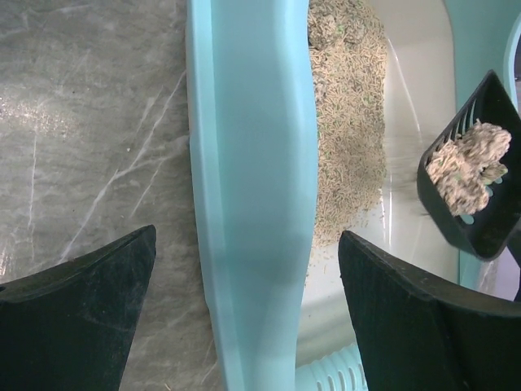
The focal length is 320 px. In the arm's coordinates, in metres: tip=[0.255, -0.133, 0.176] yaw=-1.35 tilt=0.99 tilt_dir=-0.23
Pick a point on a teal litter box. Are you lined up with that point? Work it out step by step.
Teal litter box: at (252, 101)
Spot straight below the gripper: (152, 212)
Gap right in the picture ≈ 0.026 m
Gap up in the picture ≈ 0.074 m
Picture right, in the arm's axes = (cos(yaw), sin(yaw)) = (cos(-1.35), sin(-1.35)) = (0.219, -0.976)
Picture up, in the arm's axes = (-sin(yaw), cos(yaw)) = (0.976, 0.219)
Move = gap right · picture right + gap up · picture up = 0.026 · (0.219, -0.976) + 0.074 · (0.976, 0.219) = (0.078, -0.009) m
New position = tip + move = (0.255, -0.133) + (0.078, -0.009) = (0.333, -0.142) m
Length of the move = √(0.078² + (-0.009)²) = 0.079 m
Lined up (within 0.02 m)? 0.079 ≥ 0.02, so no
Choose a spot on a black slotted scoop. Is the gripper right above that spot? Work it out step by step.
Black slotted scoop: at (482, 234)
Spot straight below the gripper: (152, 212)
Gap right in the picture ≈ 0.205 m
Gap up in the picture ≈ -0.012 m
Picture right, in the arm's axes = (cos(yaw), sin(yaw)) = (cos(-1.35), sin(-1.35)) = (0.219, -0.976)
Picture up, in the arm's axes = (-sin(yaw), cos(yaw)) = (0.976, 0.219)
Move = gap right · picture right + gap up · picture up = 0.205 · (0.219, -0.976) + (-0.012) · (0.976, 0.219) = (0.033, -0.203) m
New position = tip + move = (0.255, -0.133) + (0.033, -0.203) = (0.288, -0.336) m
Length of the move = √(0.033² + (-0.203)²) = 0.206 m
Lined up (within 0.02 m)? 0.206 ≥ 0.02, so no
